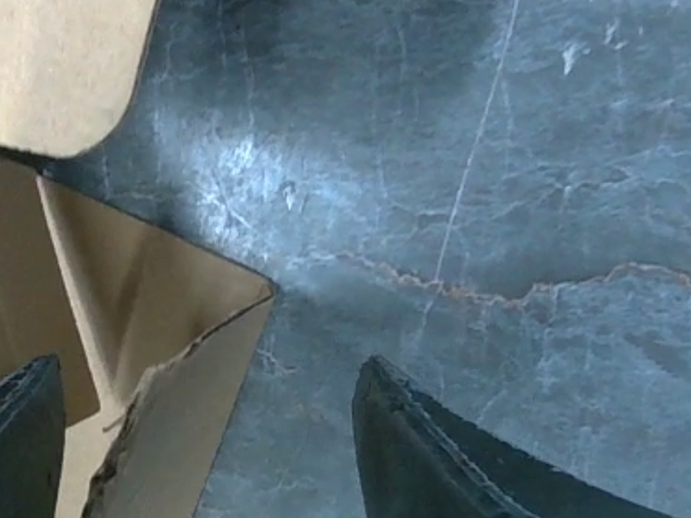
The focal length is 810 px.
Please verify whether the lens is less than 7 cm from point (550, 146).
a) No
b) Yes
a) No
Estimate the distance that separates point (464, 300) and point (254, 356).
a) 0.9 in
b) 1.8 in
b) 1.8 in
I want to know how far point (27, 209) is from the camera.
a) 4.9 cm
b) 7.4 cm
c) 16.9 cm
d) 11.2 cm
c) 16.9 cm
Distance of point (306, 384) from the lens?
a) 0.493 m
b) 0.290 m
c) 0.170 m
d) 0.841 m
c) 0.170 m
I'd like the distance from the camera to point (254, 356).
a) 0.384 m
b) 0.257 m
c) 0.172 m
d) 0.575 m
c) 0.172 m
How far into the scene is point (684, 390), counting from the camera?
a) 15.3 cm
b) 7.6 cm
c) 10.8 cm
a) 15.3 cm
